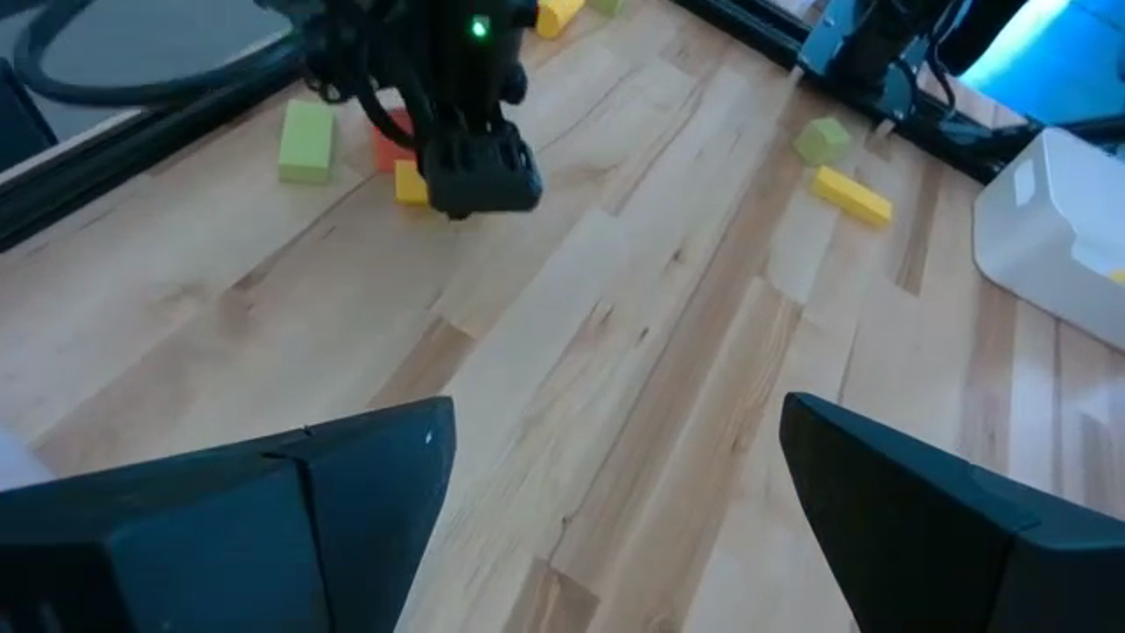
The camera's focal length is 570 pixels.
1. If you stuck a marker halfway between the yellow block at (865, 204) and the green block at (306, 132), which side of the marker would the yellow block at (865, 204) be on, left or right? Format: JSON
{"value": "right"}
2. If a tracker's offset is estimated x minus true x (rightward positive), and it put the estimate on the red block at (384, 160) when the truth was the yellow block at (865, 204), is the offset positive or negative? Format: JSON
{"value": "negative"}
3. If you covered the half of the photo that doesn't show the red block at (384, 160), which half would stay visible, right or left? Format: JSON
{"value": "left"}
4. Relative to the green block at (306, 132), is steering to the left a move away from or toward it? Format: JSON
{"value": "toward"}
